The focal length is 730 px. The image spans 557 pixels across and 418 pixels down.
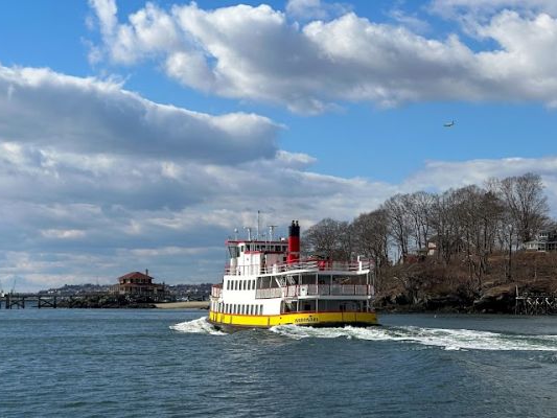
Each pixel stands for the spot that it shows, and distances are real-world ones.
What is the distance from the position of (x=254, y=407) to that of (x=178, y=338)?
127 ft

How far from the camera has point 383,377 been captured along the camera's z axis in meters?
38.4

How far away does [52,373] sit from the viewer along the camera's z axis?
147ft

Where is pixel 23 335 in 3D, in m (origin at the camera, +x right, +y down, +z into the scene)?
(-27.57, 13.74, 79.14)

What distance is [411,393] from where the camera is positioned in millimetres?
34285

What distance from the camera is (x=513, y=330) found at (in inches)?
2891

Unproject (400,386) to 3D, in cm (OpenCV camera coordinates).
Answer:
(599, 869, 3610)

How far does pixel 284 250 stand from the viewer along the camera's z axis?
7314cm

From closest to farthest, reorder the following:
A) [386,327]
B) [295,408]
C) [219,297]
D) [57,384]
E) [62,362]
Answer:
1. [295,408]
2. [57,384]
3. [62,362]
4. [386,327]
5. [219,297]

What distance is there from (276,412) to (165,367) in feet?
54.3

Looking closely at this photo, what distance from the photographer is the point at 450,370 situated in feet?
130

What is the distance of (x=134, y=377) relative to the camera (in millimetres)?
41725

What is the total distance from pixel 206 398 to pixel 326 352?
14.7 meters

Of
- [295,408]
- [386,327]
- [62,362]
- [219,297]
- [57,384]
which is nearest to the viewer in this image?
[295,408]

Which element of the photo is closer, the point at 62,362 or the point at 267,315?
the point at 62,362

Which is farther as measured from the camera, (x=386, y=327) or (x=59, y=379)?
(x=386, y=327)

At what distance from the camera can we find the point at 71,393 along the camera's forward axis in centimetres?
3711

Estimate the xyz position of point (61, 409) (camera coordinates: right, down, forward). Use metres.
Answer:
(-9.83, 9.05, 33.11)

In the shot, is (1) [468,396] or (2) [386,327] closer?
(1) [468,396]

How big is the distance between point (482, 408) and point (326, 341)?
918 inches

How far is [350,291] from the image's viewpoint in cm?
6232

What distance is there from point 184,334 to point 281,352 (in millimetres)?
26750

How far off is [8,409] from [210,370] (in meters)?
13.3
